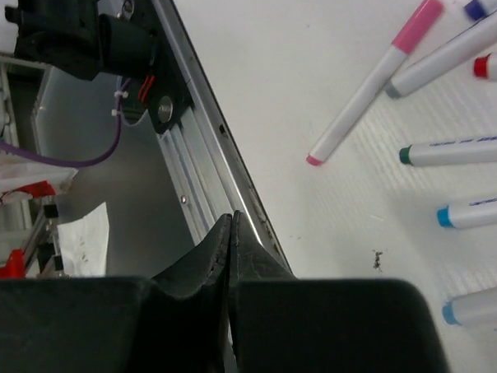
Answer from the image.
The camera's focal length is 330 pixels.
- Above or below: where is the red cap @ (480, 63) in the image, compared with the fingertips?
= above
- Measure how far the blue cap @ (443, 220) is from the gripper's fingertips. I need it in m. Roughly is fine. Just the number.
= 0.12
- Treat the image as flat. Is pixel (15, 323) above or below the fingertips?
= below
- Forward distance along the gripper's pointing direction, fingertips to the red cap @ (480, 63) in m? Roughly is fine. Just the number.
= 0.07
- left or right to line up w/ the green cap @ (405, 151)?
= right
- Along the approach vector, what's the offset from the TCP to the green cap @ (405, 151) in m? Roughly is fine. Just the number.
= 0.05
